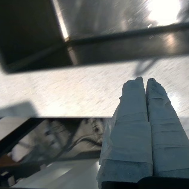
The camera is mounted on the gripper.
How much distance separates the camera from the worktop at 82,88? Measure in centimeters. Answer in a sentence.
Seen from the camera, the worktop at 82,88 lies at a depth of 35.3cm.
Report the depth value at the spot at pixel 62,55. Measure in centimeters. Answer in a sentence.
Along the camera's viewing axis, the spot at pixel 62,55 is 46.2cm out.
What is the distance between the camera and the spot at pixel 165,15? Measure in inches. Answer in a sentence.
The spot at pixel 165,15 lies at roughly 16.7in from the camera.
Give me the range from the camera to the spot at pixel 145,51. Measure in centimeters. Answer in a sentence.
The depth of the spot at pixel 145,51 is 31.1cm.
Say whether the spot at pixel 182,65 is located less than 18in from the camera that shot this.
yes
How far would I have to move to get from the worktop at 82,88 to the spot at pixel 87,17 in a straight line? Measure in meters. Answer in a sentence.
From the worktop at 82,88 to the spot at pixel 87,17 it is 0.255m.
